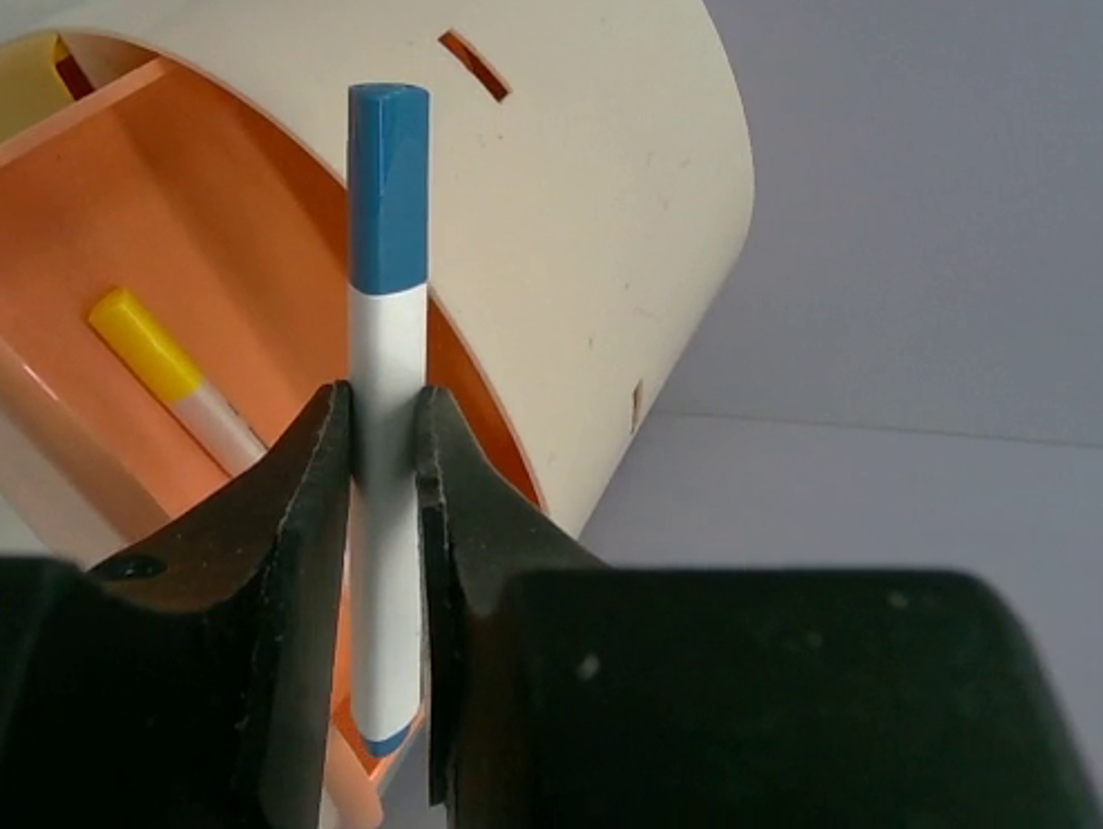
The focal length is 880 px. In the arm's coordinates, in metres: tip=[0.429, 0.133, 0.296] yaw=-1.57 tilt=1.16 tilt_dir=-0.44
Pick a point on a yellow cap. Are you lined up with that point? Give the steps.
Yellow cap: at (121, 320)
Where the gripper would land if it went straight down: (124, 397)
Offset right in the picture ≈ -0.004 m
Offset up in the picture ≈ 0.019 m
Picture right, in the arm's axes = (cos(yaw), sin(yaw)) = (cos(-1.57), sin(-1.57)) = (0.001, -1.000)
Picture up, in the arm's axes = (-sin(yaw), cos(yaw)) = (1.000, 0.001)
Move = offset right × picture right + offset up × picture up = -0.004 × (0.001, -1.000) + 0.019 × (1.000, 0.001) = (0.019, 0.004) m
Target = tip + move = (0.429, 0.133) + (0.019, 0.004) = (0.448, 0.137) m
Length of the move = √(0.019² + 0.004²) = 0.019 m
Lined up (within 0.02 m)? 0.019 < 0.02, so yes
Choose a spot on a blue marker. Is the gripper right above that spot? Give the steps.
Blue marker: at (389, 135)
Where the gripper would land if it went straight down: (124, 397)
Offset right in the picture ≈ -0.020 m (as if seen from straight overhead; perspective puts the point's pixel right of the landing spot)
Offset up in the picture ≈ 0.038 m
Picture right, in the arm's axes = (cos(yaw), sin(yaw)) = (cos(-1.57), sin(-1.57)) = (0.001, -1.000)
Picture up, in the arm's axes = (-sin(yaw), cos(yaw)) = (1.000, 0.001)
Move = offset right × picture right + offset up × picture up = -0.020 × (0.001, -1.000) + 0.038 × (1.000, 0.001) = (0.038, 0.020) m
Target = tip + move = (0.429, 0.133) + (0.038, 0.020) = (0.467, 0.153) m
Length of the move = √(0.038² + 0.020²) = 0.043 m
Lined up (within 0.02 m)? 0.043 ≥ 0.02, so no
